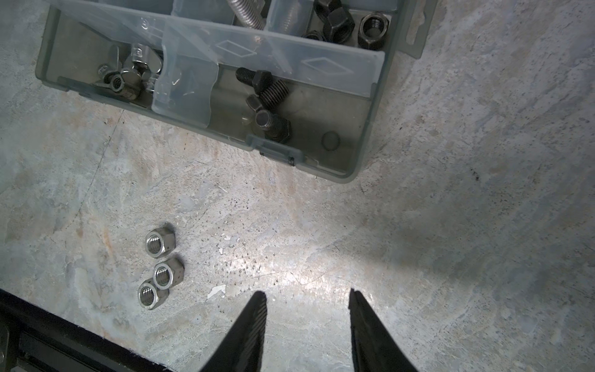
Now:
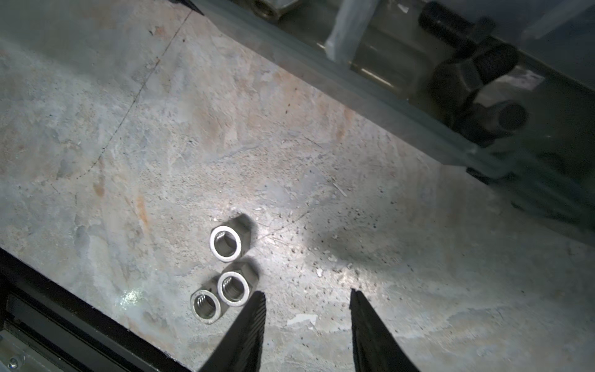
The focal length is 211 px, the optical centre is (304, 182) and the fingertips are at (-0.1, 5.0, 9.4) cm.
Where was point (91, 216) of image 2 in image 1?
[75, 253]
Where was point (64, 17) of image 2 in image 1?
[57, 127]
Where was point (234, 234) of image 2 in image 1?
[159, 235]
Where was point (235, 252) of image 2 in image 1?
[161, 248]
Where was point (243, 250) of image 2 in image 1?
[167, 246]
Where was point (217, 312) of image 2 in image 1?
[155, 298]
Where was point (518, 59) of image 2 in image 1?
[291, 86]
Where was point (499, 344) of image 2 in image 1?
[342, 270]
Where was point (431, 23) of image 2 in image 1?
[240, 78]
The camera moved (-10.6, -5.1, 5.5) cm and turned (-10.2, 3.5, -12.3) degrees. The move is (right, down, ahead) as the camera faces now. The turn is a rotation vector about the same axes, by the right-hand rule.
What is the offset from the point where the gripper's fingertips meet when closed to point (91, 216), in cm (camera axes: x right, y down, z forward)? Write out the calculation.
In image 1: (75, 253)
Lens distortion: small, but non-square pixels can throw off triangulation
Depth ≈ 17.1 cm
Right of the camera ≈ -17.4 cm
Down from the camera ≈ 2.5 cm
Offset = (right, down, depth) - fingertips = (-17.4, 2.5, 17.1) - (-0.1, 5.0, 9.4) = (-17.3, -2.5, 7.7) cm
If I closed now, would that point be between the fingertips? no
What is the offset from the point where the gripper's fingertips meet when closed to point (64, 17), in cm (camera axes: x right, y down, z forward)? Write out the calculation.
In image 1: (57, 127)
Lens distortion: small
With the camera's turn undone = (57, 127) rotated by (10.2, -3.5, 12.3) degrees = (23, 14)
Parallax in x = 23 - 64 = -41 px
Pixels from centre = 23 - 304 = -281 px
Depth = (focal length * move right - pixels from centre * move ahead) / parallax = (211 * (-10.6) - (-281) * 5.5) / (-41) = (-2236.6 - (-1545.5)) / (-41) = -691.1 / (-41) = 16.9 cm
Right of the camera ≈ -19.3 cm
Down from the camera ≈ -12.5 cm
Offset = (right, down, depth) - fingertips = (-19.3, -12.5, 16.9) - (-0.1, 5.0, 9.4) = (-19.2, -17.5, 7.5) cm
If I closed now, would that point be between the fingertips? no
